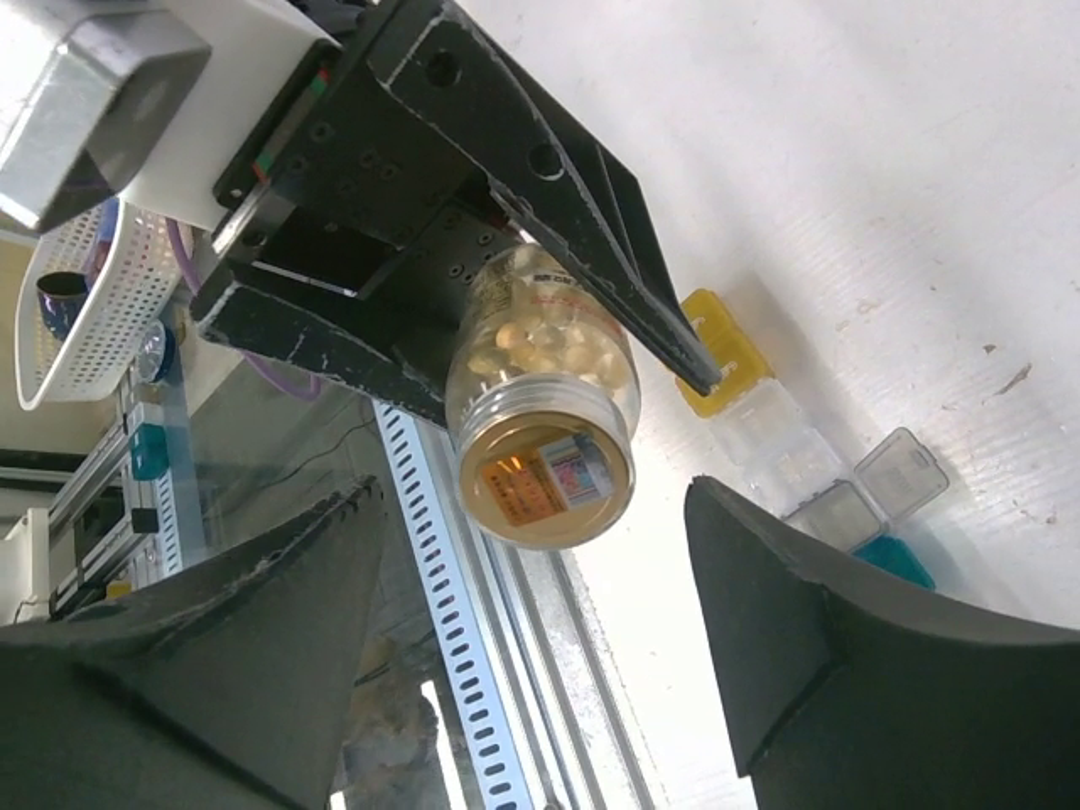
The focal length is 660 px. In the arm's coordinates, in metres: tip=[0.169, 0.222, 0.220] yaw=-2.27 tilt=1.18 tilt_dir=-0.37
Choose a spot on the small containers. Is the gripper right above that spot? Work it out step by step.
Small containers: pixel (793, 453)
Spot straight below the gripper: (536, 487)
Gap right in the image ≈ 0.002 m
Gap up in the image ≈ 0.025 m
Image right, in the arm's axes = (cos(yaw), sin(yaw)) = (cos(-2.27), sin(-2.27)) = (-0.644, -0.765)
Image up, in the arm's axes = (-sin(yaw), cos(yaw)) = (0.765, -0.644)
Move = gap right × image right + gap up × image up = 0.002 × (-0.644, -0.765) + 0.025 × (0.765, -0.644) = (0.018, -0.018) m
New position = tip + move = (0.169, 0.222) + (0.018, -0.018) = (0.187, 0.204) m
Distance to move = √(0.018² + (-0.018)²) = 0.025 m
Lined up (within 0.02 m)? 0.025 ≥ 0.02, so no
